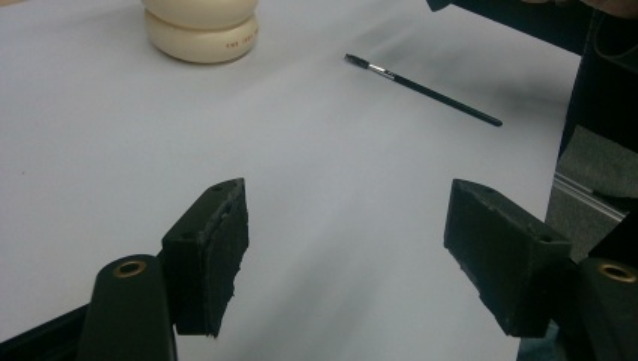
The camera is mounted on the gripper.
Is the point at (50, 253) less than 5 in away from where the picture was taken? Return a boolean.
false
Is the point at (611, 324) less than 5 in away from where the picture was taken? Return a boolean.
true
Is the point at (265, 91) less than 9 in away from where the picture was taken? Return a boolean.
false
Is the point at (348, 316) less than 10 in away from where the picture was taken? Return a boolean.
true
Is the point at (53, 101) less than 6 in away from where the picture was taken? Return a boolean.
false
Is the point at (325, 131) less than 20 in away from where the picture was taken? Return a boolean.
true
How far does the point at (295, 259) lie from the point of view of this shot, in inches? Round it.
8
